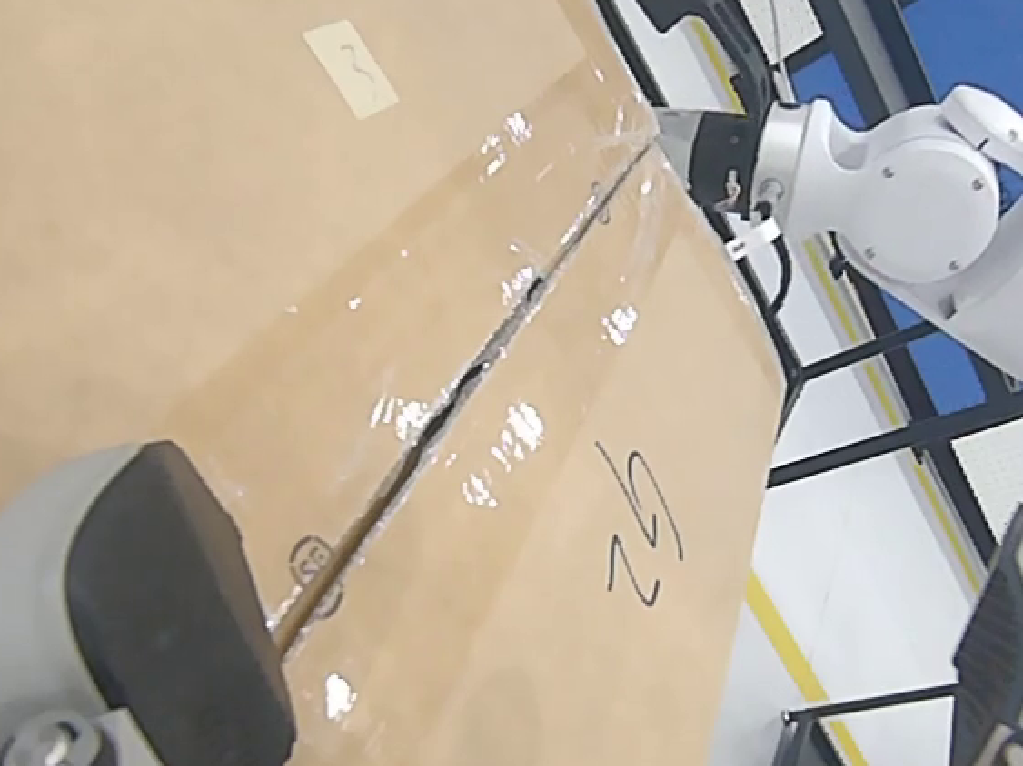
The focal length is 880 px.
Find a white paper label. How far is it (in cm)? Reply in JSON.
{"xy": [338, 46], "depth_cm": 18.4}
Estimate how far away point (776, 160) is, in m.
0.473
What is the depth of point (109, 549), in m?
0.089
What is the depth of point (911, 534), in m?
2.937
